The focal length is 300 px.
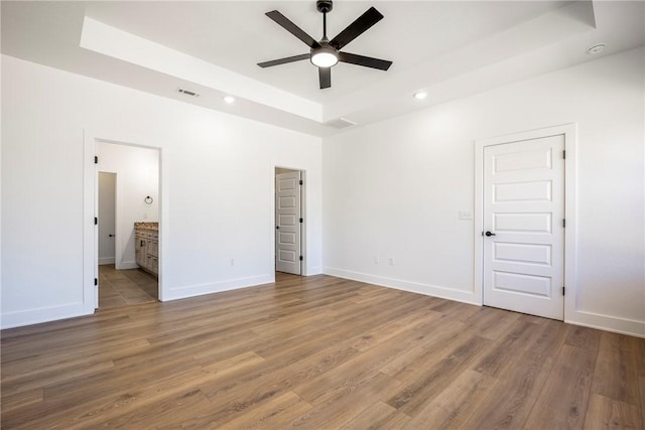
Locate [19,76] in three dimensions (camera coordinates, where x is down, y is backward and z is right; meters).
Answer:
(-1.48, -3.19, -3.23)

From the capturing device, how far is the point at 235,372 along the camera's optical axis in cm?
230

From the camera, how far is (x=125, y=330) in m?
3.11

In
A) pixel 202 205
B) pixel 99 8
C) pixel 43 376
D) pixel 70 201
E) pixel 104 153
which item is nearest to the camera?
pixel 43 376

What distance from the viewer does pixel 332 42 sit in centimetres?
267

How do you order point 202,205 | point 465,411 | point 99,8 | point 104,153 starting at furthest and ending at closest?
point 104,153
point 202,205
point 99,8
point 465,411

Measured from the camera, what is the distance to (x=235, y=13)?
2949mm

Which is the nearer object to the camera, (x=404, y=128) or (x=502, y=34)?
(x=502, y=34)

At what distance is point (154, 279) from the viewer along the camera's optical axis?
5.80 m

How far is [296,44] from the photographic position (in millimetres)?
3506

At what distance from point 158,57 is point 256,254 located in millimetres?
3189

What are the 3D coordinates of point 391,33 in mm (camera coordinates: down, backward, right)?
(-1990, -3279, 757)

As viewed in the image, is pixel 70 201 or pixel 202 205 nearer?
pixel 70 201

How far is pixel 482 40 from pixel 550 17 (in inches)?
24.6

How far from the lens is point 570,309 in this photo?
335cm

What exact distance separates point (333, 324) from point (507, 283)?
234 centimetres

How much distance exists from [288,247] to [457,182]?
3611 millimetres

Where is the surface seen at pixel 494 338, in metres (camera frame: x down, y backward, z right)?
(1.22, -2.95, 1.70)

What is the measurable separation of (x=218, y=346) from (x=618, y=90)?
188 inches

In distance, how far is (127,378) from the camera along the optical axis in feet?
7.23

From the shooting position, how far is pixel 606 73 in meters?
3.16

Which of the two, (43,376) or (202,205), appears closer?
(43,376)

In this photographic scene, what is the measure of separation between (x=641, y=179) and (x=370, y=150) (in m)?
3.46
